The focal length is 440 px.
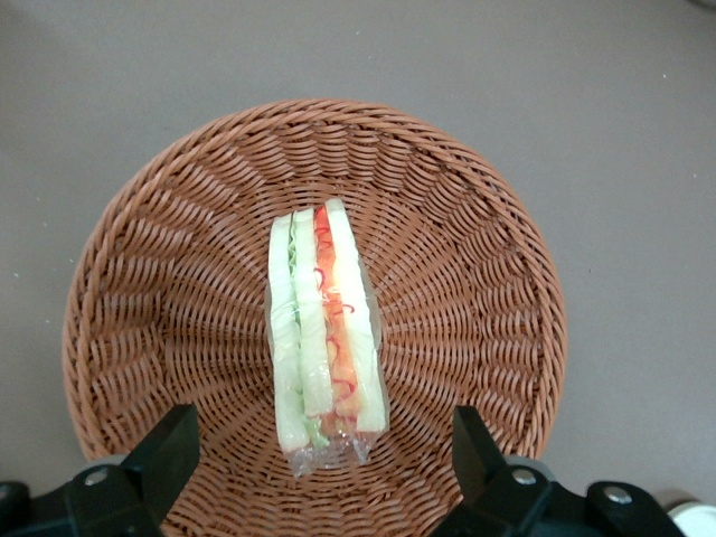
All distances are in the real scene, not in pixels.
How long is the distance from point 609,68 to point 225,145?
284 millimetres

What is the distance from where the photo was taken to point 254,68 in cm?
29.8

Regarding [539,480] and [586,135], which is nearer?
[539,480]

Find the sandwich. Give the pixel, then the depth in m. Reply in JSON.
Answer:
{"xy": [326, 337], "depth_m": 0.202}

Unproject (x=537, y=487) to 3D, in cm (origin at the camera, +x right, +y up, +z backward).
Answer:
(4.1, -4.9, -10.0)

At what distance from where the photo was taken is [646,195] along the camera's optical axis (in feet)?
1.070

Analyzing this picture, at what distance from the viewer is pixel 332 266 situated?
0.759ft

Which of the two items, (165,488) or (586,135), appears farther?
(586,135)

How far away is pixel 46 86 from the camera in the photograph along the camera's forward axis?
28.6cm

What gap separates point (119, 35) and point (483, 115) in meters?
0.257

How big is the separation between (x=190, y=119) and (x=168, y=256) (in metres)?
0.096

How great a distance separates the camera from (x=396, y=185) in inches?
11.37

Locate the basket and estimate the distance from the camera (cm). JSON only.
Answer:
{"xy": [147, 291], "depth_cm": 27.4}

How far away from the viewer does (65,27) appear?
0.286 metres

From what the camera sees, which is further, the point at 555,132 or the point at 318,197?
the point at 555,132

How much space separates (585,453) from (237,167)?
0.324 meters

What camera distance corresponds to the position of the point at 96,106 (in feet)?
0.949

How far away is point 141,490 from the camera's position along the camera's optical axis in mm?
111

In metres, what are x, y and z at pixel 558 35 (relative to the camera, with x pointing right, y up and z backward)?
(0.145, 0.176, -0.317)
